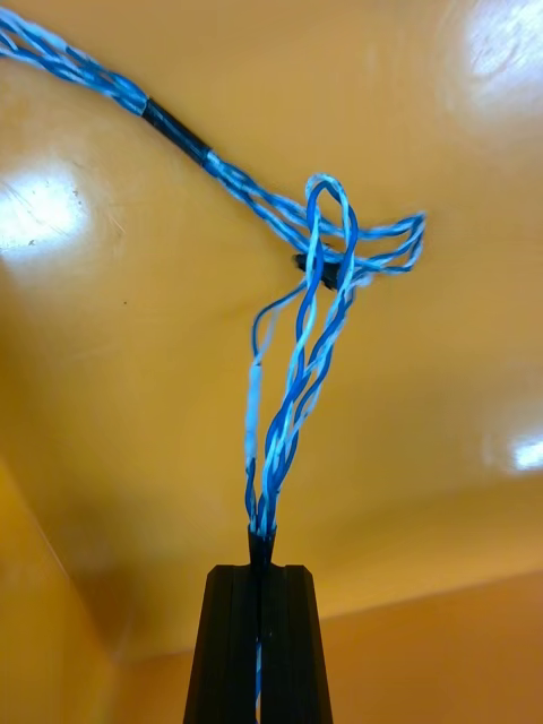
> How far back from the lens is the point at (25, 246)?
13.0 cm
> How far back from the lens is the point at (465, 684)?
14.7 cm
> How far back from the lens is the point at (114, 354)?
14.1 cm
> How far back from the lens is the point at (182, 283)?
13.3 cm
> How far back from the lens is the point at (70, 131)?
12.0 cm
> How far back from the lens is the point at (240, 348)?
14.0 cm
